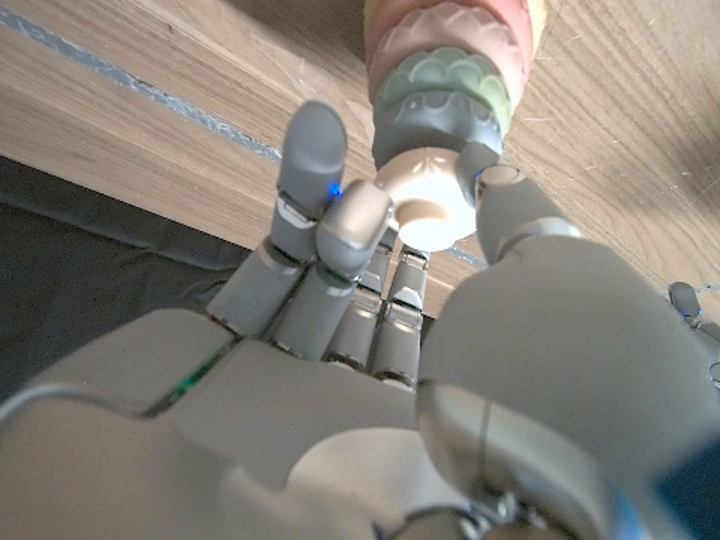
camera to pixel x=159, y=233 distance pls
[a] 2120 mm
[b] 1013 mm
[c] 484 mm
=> [c]
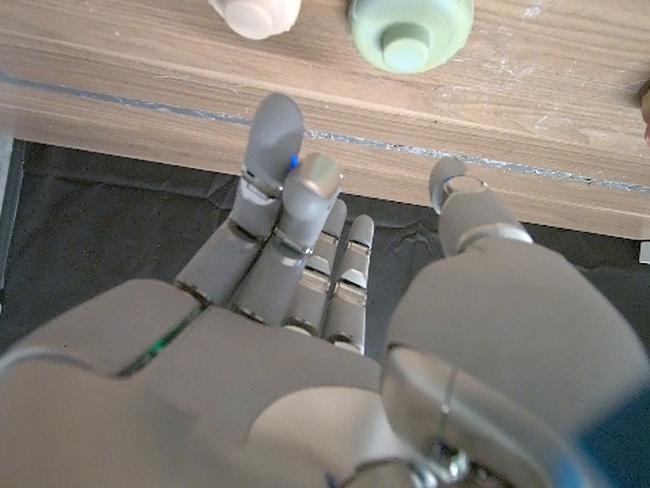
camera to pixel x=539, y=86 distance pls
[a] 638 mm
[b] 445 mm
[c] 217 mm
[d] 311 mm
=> [c]
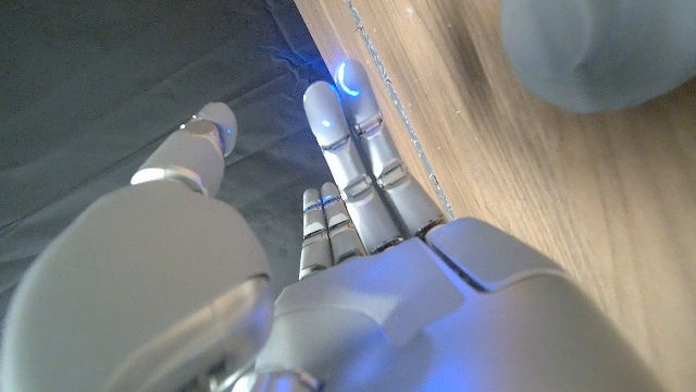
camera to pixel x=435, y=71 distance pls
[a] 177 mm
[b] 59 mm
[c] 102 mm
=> [a]
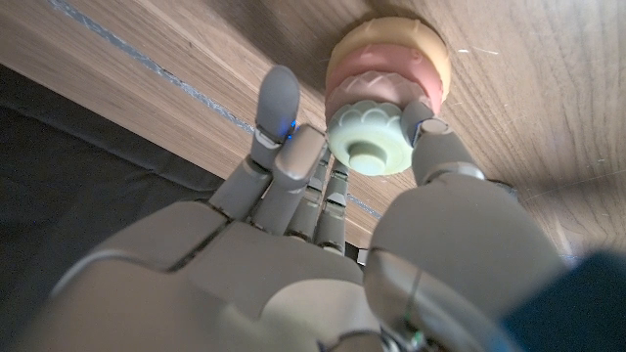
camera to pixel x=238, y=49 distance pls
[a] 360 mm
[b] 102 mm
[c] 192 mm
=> [c]
